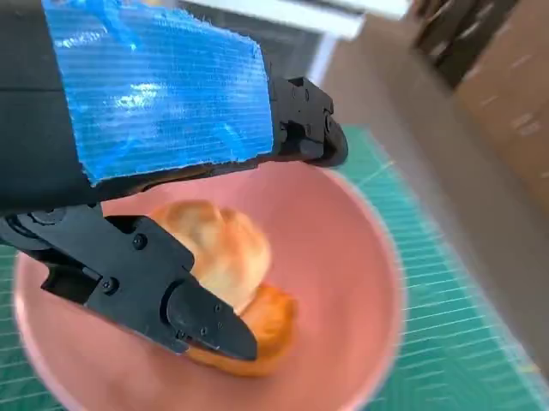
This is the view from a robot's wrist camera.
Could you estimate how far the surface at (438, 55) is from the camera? The camera is 246.0cm from the surface at (438, 55).
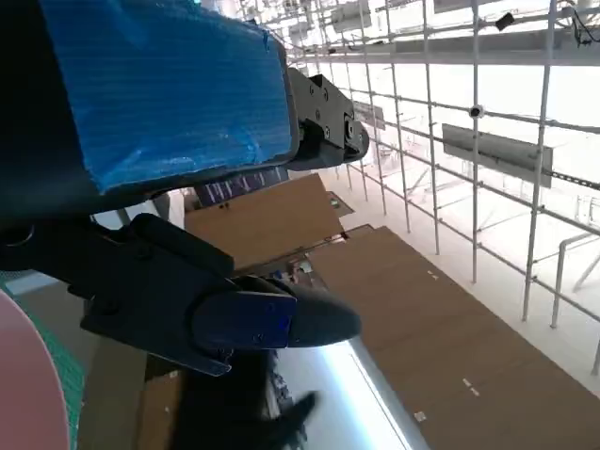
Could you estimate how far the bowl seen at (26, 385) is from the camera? The camera is 28.6cm from the bowl seen at (26, 385).
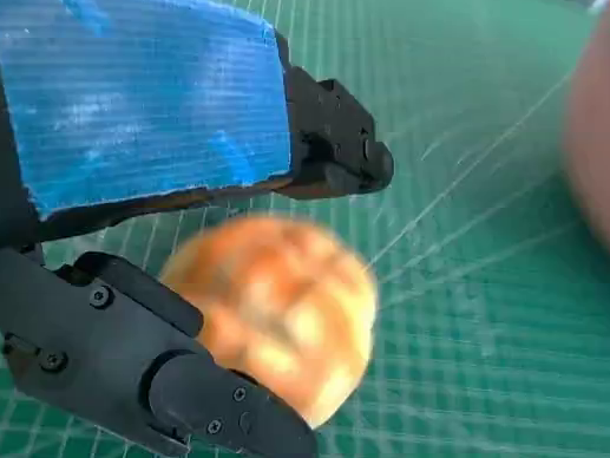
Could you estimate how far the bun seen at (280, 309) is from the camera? The camera is 12.4cm from the bun seen at (280, 309).
